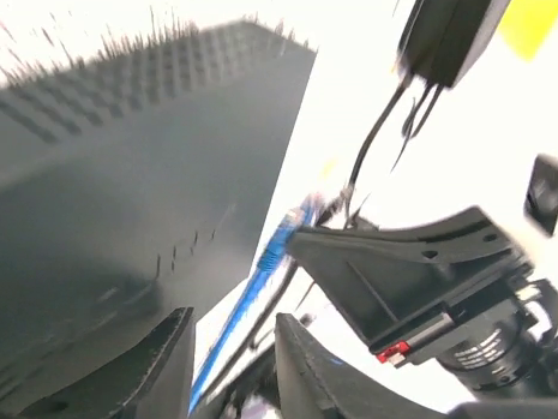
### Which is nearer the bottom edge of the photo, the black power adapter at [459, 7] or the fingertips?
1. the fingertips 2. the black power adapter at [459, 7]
1

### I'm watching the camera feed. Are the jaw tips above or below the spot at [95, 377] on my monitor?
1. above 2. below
1

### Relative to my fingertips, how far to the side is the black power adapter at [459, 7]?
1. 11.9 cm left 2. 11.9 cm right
2

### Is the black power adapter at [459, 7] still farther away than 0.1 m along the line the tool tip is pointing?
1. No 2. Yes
2

